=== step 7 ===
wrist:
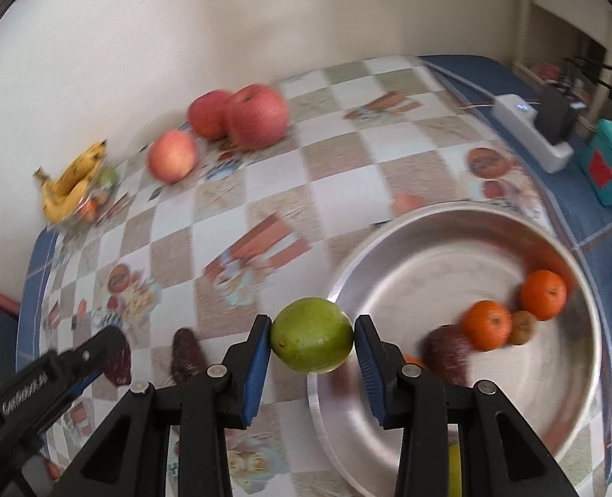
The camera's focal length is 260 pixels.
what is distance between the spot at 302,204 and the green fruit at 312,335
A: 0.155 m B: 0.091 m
A
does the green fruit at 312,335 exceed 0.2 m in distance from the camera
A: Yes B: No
B
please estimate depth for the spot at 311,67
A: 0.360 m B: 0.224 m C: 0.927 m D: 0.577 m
A
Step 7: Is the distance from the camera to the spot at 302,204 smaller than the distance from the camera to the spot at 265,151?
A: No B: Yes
B
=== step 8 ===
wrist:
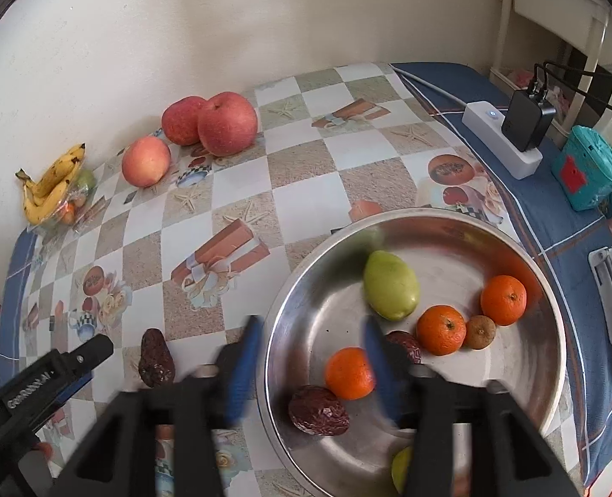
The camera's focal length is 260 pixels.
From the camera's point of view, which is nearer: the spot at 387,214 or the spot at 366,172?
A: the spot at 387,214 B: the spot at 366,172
A
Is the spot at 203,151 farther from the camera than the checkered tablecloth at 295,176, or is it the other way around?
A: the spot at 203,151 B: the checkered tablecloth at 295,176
A
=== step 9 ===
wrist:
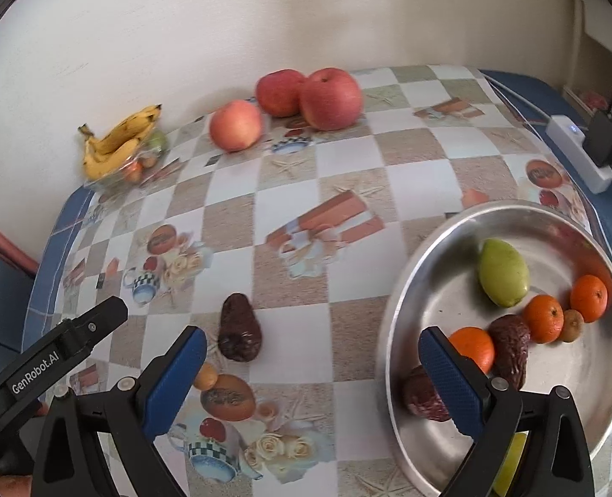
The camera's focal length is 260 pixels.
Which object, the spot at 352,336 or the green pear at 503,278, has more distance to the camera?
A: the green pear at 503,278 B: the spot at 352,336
B
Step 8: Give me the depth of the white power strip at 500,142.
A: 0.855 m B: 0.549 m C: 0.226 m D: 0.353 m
C
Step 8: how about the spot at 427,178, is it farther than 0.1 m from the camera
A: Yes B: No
A
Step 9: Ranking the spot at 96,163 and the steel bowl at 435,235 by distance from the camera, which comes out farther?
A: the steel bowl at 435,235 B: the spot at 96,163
B
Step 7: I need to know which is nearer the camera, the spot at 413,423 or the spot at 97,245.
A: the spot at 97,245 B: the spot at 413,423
B
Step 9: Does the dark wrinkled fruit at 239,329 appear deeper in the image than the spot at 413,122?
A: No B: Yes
A
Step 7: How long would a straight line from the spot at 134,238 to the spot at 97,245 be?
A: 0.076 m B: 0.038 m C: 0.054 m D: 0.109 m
D
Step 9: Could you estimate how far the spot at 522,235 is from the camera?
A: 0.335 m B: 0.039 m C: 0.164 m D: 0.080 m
C
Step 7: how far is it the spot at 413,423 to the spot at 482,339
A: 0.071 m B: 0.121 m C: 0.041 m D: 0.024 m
B
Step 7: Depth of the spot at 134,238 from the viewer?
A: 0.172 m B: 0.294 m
B
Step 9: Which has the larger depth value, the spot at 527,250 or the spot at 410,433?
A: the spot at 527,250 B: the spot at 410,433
A
